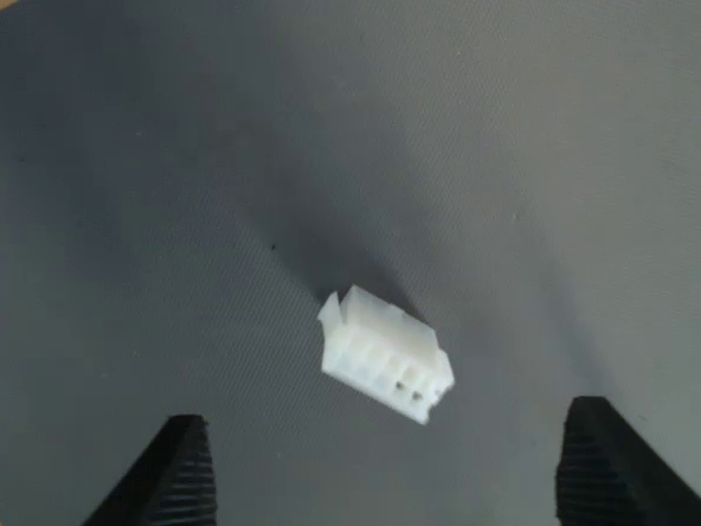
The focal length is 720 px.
Input: What's the camera's distance to the point at column 442, row 520?
Output: 185 mm.
Input: Is it the point at column 284, row 513 or the white terminal at pixel column 386, row 353 that's farther from the camera?
Output: The point at column 284, row 513.
Input: Estimate how far the point at column 285, row 258 lies from the white terminal at pixel column 386, row 353 in the physical scene.
Output: 34 mm.
Input: Measure the straight-line distance from the point at column 281, row 121 to the point at column 204, row 351.
Output: 57 mm.
Input: camera to the point at column 281, row 121 distance pls
Output: 151 mm.
Input: Using depth, how far is the point at column 284, row 513 from the point at column 442, row 520?
Output: 40 mm.
Input: What's the distance to the point at column 204, row 351 from the camera position?
Output: 169 mm.
Input: how far away is the point at column 523, row 491 from the camera in this shot
Output: 182 mm.
